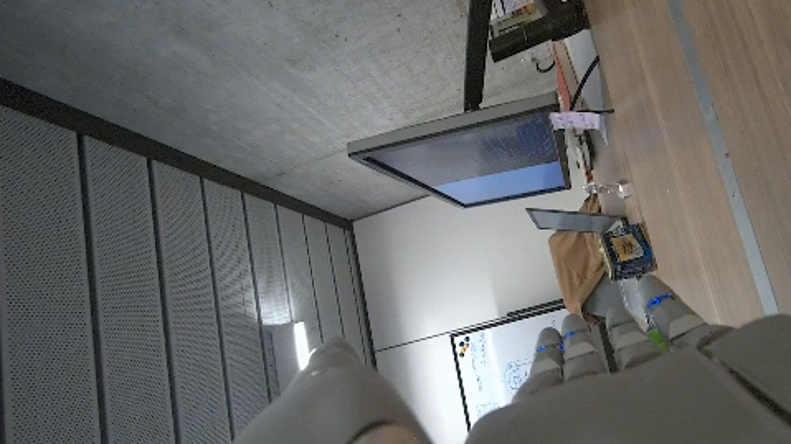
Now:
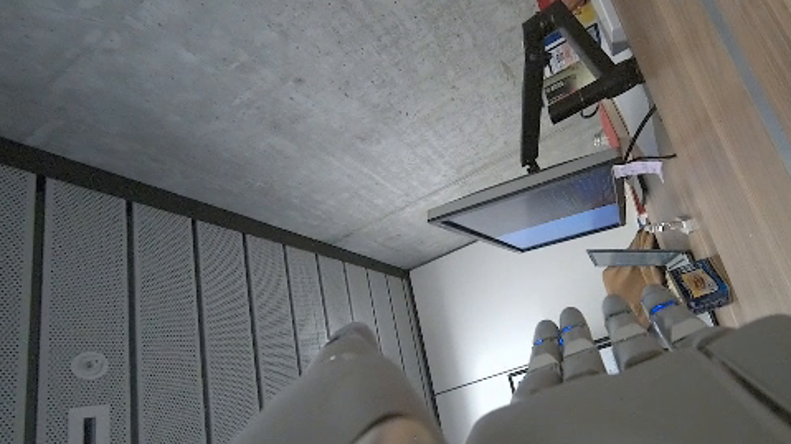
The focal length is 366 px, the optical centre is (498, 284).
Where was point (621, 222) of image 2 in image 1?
[566, 184]
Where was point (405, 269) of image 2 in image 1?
[347, 220]
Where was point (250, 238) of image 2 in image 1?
[157, 166]
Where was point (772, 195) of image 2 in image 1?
[686, 143]
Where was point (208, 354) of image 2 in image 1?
[100, 292]
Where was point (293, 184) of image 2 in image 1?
[209, 106]
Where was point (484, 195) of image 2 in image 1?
[416, 131]
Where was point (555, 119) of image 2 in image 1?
[498, 56]
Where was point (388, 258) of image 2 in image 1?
[328, 205]
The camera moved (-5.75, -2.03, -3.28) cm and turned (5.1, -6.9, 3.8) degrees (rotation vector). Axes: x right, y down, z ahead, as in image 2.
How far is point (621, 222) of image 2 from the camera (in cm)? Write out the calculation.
Same point in image 1: (566, 184)
Lens distortion: small, but non-square pixels can throw off triangulation
Depth ~ 113.2 cm
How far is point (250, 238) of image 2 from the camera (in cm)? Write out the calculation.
Same point in image 1: (157, 166)
Lens distortion: small, but non-square pixels can throw off triangulation
Depth ~ 162.0 cm
